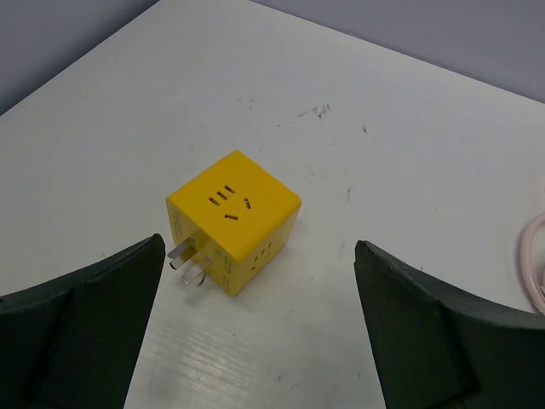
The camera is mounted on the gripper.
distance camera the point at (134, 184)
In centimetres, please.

Maybe 26.2 centimetres.

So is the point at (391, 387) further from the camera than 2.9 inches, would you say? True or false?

True.

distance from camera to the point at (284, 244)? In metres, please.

Estimated at 0.242 metres.

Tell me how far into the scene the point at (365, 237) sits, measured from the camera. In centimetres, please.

Its depth is about 27.0 centimetres.

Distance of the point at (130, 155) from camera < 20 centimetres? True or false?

False.

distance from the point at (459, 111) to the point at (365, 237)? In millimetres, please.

They're about 235 millimetres apart.

